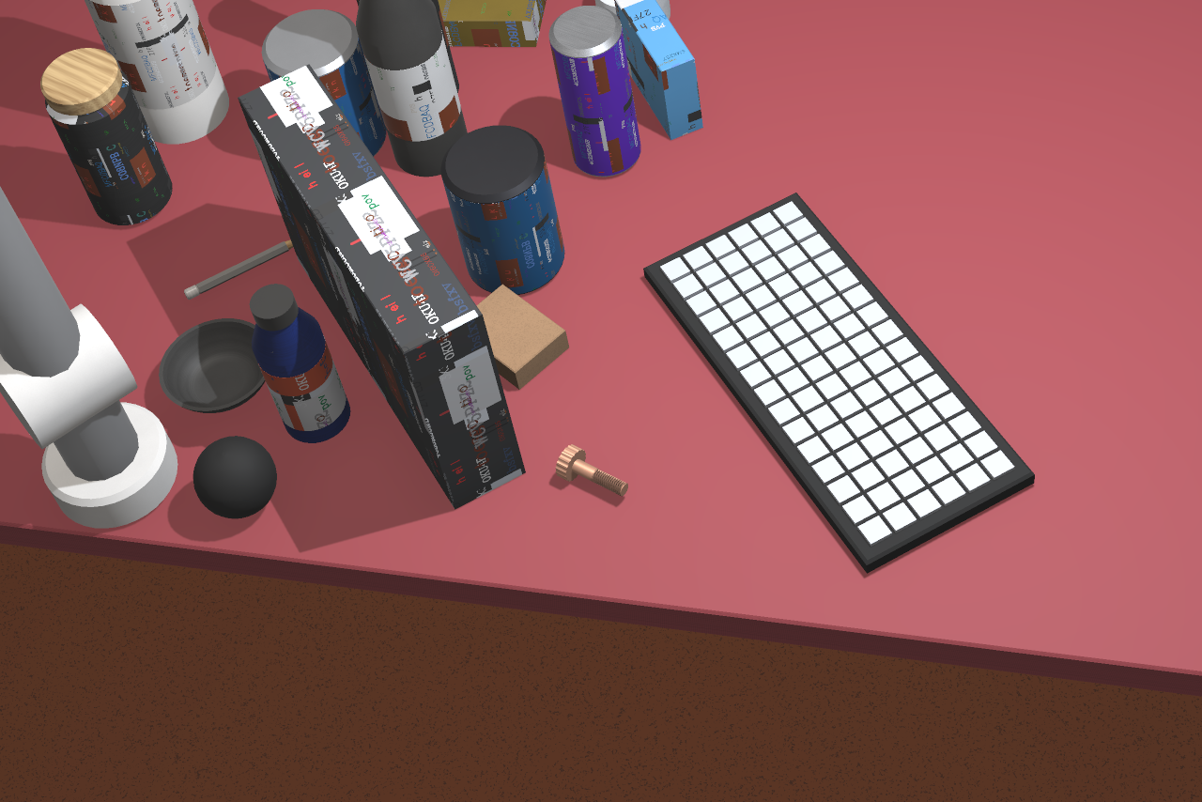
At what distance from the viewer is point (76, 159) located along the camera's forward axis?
1.57 metres

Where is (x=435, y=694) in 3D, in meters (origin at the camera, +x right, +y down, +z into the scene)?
(-0.176, 0.311, 2.217)

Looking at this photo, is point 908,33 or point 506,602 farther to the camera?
point 908,33

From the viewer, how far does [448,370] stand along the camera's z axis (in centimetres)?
132.4

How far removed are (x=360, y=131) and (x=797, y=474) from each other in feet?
1.50

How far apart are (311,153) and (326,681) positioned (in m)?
0.97

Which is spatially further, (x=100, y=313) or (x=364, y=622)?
(x=364, y=622)

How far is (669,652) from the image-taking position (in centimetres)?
221.1

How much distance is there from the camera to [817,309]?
147.7 cm

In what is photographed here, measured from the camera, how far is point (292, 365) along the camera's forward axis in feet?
4.63

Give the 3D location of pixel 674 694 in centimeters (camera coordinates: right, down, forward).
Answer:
(7.7, 30.6, 218.1)

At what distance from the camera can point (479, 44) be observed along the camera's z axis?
1.70 m

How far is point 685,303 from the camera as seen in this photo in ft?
4.91

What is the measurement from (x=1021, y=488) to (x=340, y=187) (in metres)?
0.49

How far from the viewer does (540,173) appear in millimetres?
1462

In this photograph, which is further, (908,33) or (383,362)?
(908,33)

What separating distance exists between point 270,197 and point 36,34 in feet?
1.01
